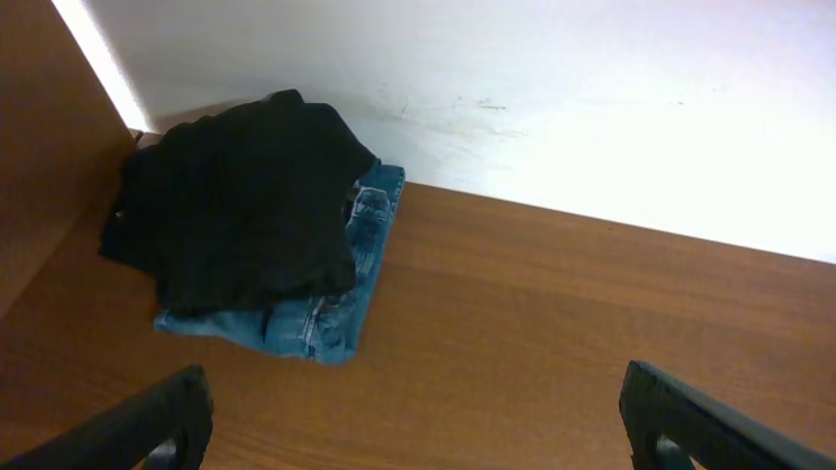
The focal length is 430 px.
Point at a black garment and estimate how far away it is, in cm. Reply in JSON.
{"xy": [225, 222], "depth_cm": 43.6}
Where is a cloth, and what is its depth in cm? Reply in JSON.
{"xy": [306, 328], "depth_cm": 46.0}
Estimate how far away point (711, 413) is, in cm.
6.9
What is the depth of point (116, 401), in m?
0.457
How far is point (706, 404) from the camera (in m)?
0.071
